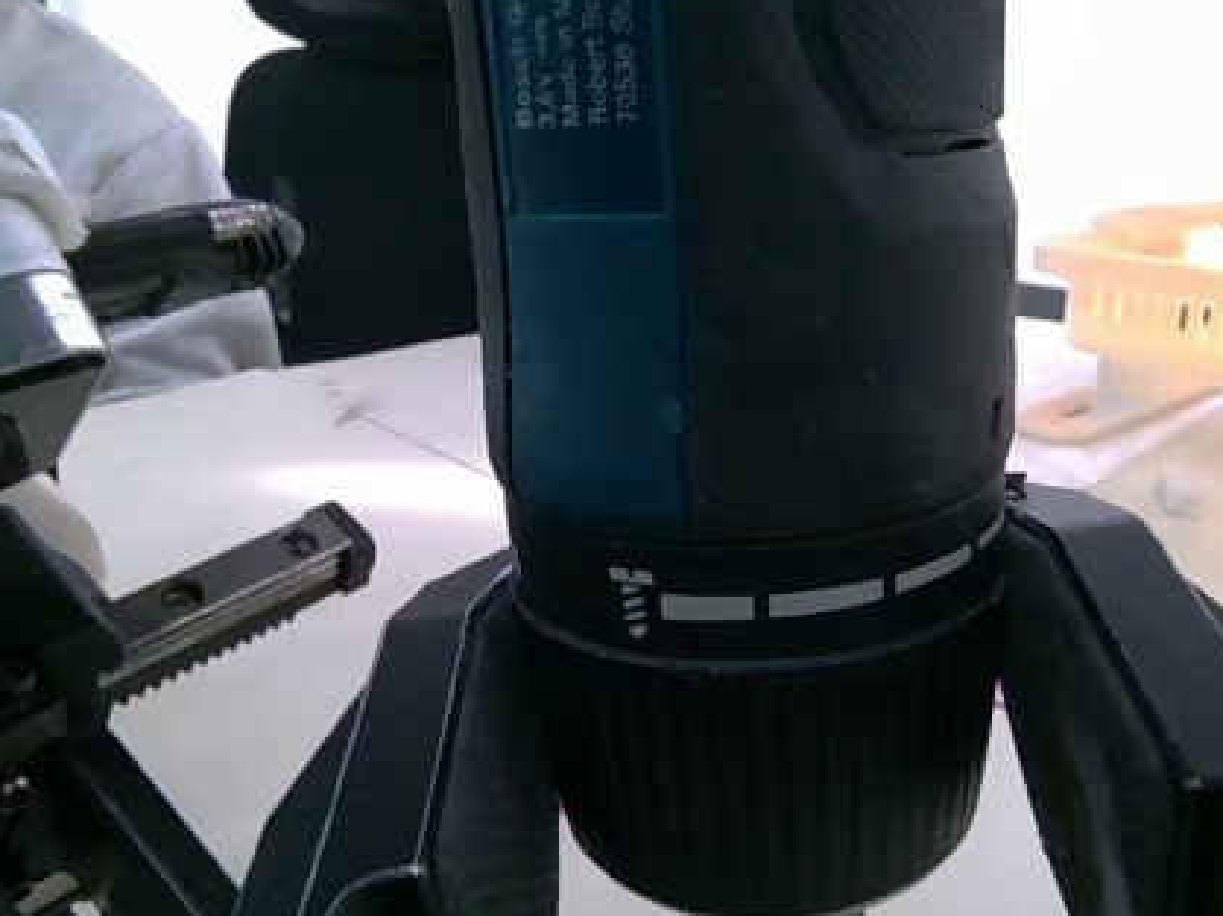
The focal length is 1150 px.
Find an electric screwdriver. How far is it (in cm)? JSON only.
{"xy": [727, 13], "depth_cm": 6.3}
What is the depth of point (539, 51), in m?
0.067
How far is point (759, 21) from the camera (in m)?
0.064
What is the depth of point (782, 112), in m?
0.065
